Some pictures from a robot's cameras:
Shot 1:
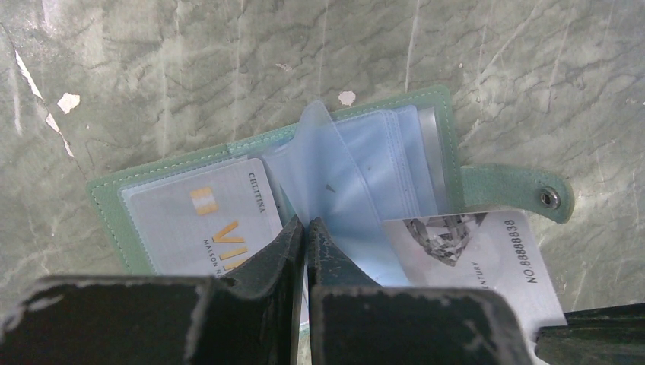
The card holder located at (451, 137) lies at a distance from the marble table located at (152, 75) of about 0.135 meters.
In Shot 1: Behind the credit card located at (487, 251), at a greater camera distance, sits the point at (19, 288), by 0.035 meters.
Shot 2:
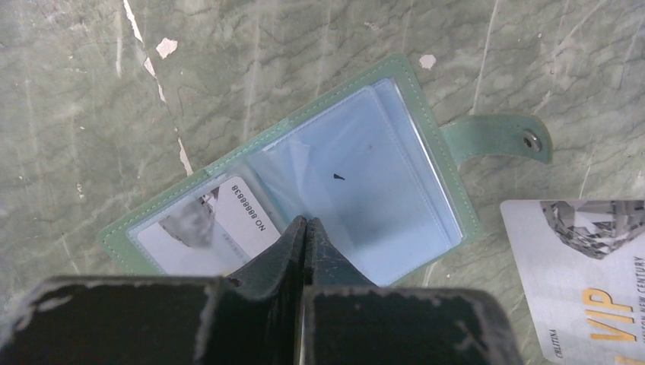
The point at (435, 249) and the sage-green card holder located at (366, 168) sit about 0.058 meters from each other.
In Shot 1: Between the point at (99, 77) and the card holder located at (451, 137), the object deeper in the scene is the card holder located at (451, 137).
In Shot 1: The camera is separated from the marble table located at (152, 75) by 0.131 meters.
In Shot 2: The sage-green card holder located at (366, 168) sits 0.155 meters from the camera.
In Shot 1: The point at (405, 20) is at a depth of 0.141 meters.
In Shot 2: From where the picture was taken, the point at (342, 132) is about 0.150 meters away.
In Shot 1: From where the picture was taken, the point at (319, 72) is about 0.141 meters away.
